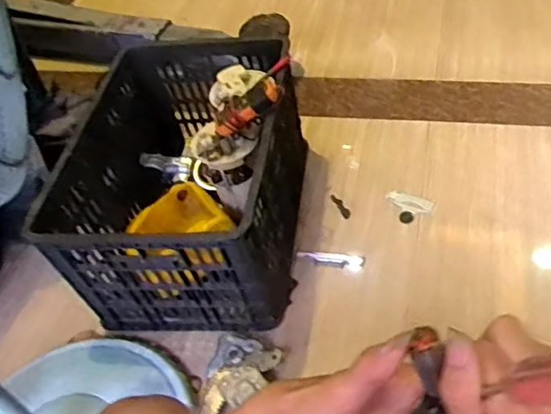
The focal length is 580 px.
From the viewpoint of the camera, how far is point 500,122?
1.182 m

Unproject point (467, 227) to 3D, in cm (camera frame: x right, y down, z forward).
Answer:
(35.3, 3.8, 103.1)

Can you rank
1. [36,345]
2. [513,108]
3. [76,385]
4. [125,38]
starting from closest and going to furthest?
[76,385] → [36,345] → [513,108] → [125,38]

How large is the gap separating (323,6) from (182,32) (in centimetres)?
38.3

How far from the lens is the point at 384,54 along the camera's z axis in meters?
1.430

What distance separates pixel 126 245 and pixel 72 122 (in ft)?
1.155

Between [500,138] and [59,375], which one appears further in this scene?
[500,138]

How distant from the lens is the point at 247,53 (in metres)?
1.103

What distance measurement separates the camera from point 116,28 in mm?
1361

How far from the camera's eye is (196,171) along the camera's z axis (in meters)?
1.141

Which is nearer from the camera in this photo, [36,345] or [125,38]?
[36,345]

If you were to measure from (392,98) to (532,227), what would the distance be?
46.6 centimetres

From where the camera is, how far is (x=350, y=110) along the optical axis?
1304 mm

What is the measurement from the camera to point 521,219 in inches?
39.93

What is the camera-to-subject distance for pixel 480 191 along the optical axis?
1.080 meters

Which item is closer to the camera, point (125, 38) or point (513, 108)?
point (513, 108)

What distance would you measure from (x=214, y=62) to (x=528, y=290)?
0.703 metres

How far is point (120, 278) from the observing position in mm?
924

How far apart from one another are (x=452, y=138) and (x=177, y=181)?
56.2 cm

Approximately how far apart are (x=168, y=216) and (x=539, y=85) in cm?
84.3

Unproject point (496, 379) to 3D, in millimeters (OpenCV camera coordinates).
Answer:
(123, 95, 314)

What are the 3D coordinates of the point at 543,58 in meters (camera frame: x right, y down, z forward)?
(0.628, -0.348, 1.278)

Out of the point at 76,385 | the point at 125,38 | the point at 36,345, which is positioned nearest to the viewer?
the point at 76,385
